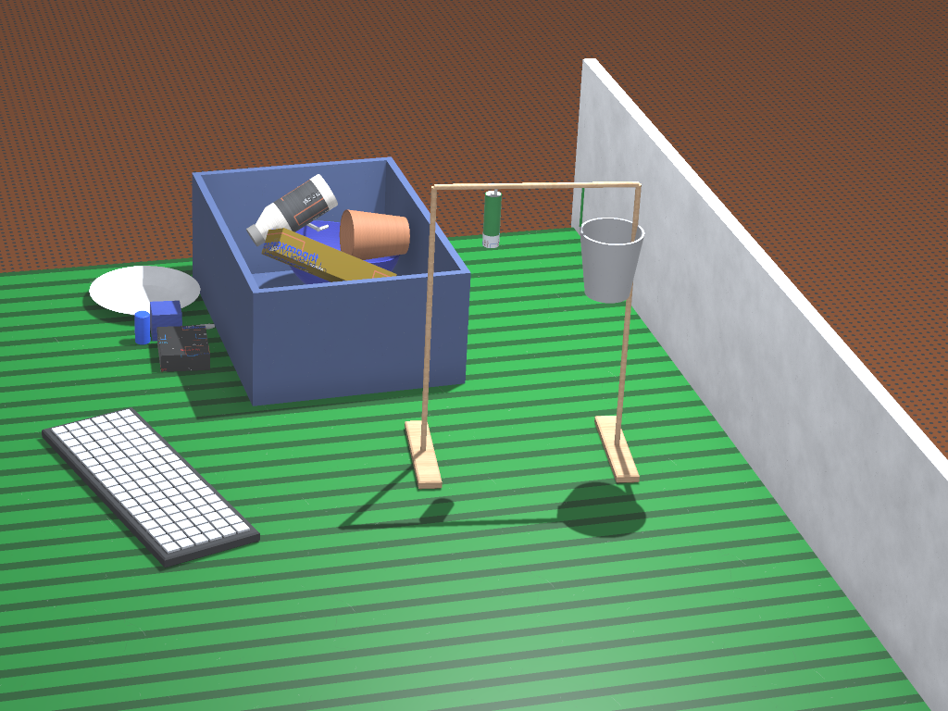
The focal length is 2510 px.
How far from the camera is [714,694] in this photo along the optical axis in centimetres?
284.2

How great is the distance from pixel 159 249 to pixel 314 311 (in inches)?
77.43

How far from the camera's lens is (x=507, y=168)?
5.71 m

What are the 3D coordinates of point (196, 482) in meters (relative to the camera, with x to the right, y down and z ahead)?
(-0.350, 0.161, 3.168)

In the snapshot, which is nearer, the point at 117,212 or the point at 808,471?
the point at 808,471

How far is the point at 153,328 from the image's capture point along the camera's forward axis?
3526 millimetres

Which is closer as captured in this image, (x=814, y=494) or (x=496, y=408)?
(x=814, y=494)

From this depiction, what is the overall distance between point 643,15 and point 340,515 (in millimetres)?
3724

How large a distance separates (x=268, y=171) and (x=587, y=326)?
516 millimetres

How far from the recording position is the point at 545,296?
12.200 ft

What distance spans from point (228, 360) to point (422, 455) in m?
0.38

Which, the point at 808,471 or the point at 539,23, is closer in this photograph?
the point at 808,471

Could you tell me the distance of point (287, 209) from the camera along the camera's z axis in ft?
11.68

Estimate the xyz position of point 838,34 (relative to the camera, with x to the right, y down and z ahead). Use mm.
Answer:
(956, -841, 6588)

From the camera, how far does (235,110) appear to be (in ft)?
19.49

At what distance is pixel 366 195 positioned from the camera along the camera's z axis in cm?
373.0

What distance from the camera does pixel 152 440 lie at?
3257mm
